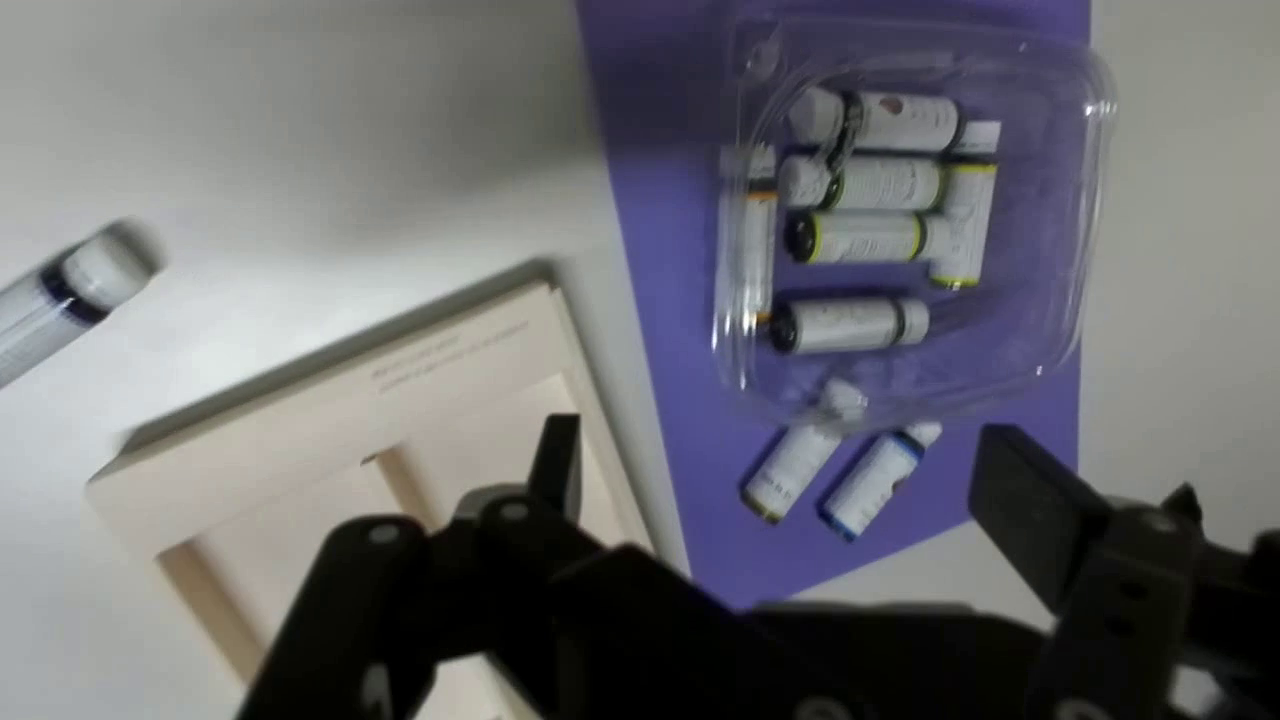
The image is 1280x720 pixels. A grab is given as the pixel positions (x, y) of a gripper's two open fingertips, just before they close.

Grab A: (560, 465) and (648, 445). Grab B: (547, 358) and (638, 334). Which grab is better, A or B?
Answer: A

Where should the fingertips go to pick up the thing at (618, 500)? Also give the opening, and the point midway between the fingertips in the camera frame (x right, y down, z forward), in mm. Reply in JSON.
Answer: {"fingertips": [[576, 475], [636, 449]], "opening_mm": 31, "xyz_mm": [-18, 47, 352]}

